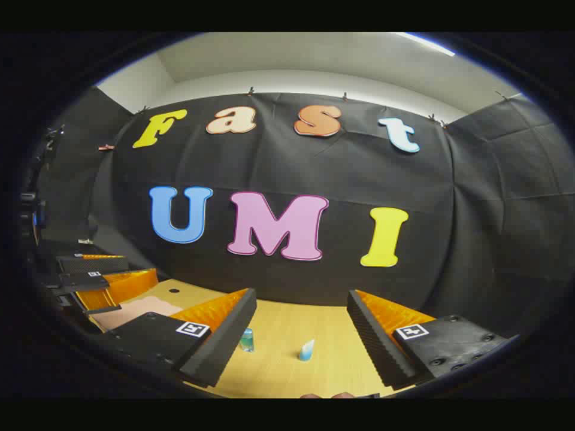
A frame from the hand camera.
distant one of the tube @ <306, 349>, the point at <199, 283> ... the point at <199, 283>
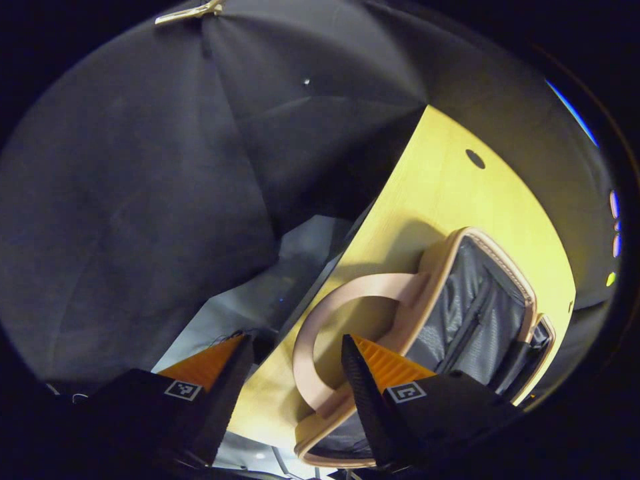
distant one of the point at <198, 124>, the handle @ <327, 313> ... the point at <198, 124>
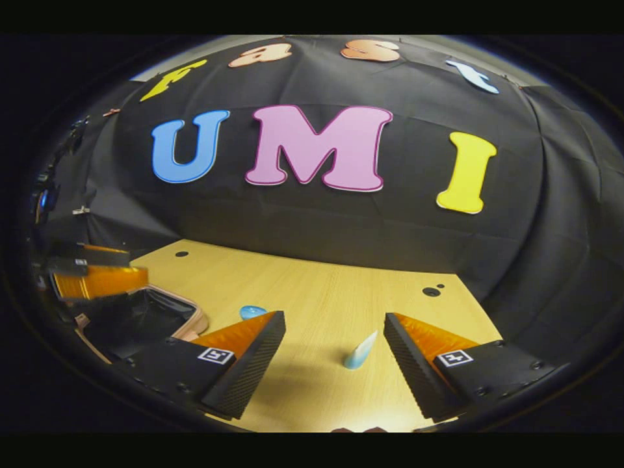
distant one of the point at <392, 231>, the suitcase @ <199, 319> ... the point at <392, 231>
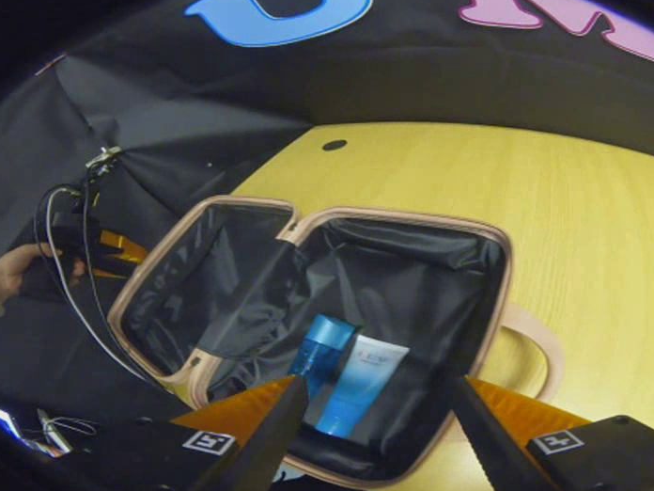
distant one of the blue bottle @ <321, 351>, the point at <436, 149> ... the point at <436, 149>
